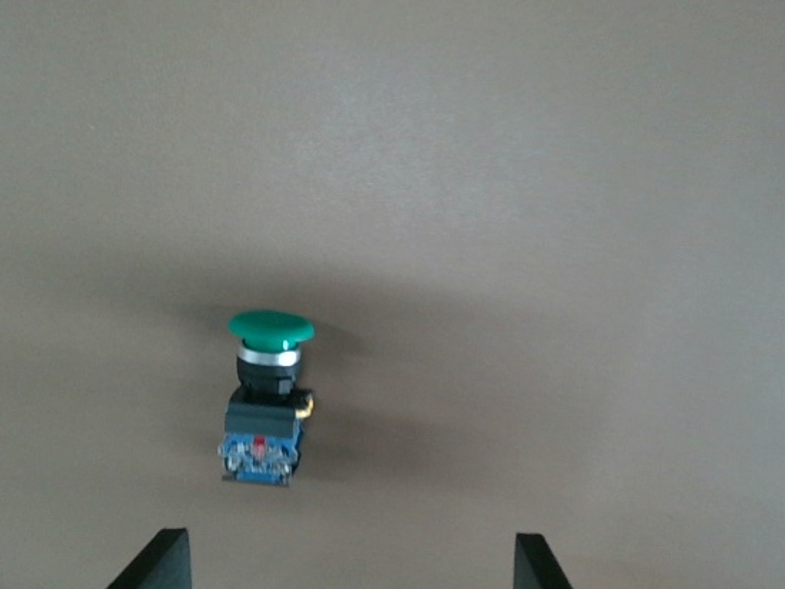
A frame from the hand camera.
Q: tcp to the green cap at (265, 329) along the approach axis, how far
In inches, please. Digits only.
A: 3.7
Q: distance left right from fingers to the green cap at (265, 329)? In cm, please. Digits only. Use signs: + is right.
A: -4.6
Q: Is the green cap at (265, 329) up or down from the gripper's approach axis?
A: up
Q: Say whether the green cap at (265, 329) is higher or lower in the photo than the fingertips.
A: higher
